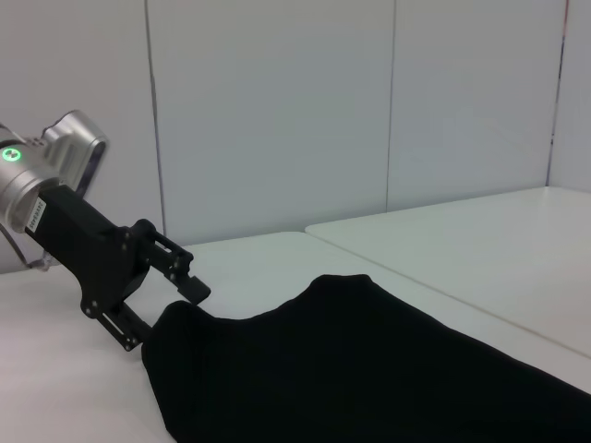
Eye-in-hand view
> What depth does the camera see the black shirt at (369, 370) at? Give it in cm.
43.7 cm
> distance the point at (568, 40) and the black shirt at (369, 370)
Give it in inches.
35.1 in
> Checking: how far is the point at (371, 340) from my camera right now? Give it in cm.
48.6 cm
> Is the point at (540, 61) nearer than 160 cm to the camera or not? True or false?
True
